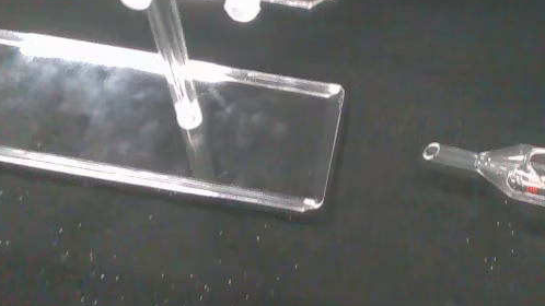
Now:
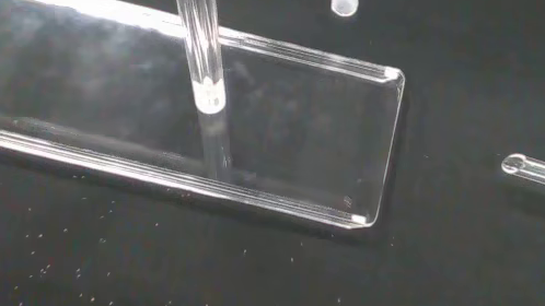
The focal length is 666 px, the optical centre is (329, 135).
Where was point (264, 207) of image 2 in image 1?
[234, 198]
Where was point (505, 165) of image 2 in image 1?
[425, 153]
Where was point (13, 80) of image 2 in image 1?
[35, 114]
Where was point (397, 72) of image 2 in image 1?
[339, 88]
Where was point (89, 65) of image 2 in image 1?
[93, 99]
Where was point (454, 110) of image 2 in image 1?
[386, 115]
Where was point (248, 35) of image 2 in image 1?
[220, 66]
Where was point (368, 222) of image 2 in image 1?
[316, 204]
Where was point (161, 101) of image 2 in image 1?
[151, 122]
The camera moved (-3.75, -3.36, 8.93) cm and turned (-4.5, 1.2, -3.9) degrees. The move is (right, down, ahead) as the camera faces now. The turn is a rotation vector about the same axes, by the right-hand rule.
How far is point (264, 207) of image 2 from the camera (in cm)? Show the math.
In image 1: (234, 198)
Lens distortion: small
Without the rotation = (234, 198) rotated by (4.5, -1.2, 3.9) degrees = (218, 139)
Parallax in y = 139 - 207 = -68 px
Pixels from centre = 139 - 135 = 4 px
Depth = (focal length * move down - pixels from centre * move ahead) / parallax = (666 * (-3.36) - 4 * 8.93) / (-68) = (-2237.76 - 35.72) / (-68) = -2273.48 / (-68) = 33.4 cm
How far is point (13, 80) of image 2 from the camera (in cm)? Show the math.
In image 1: (35, 114)
Lens distortion: small
Without the rotation = (35, 114) rotated by (4.5, -1.2, 3.9) degrees = (20, 40)
Parallax in y = 40 - 80 = -40 px
Pixels from centre = 40 - 135 = -95 px
Depth = (focal length * move down - pixels from centre * move ahead) / parallax = (666 * (-3.36) - (-95) * 8.93) / (-40) = (-2237.76 - (-848.35)) / (-40) = -1389.41 / (-40) = 34.7 cm
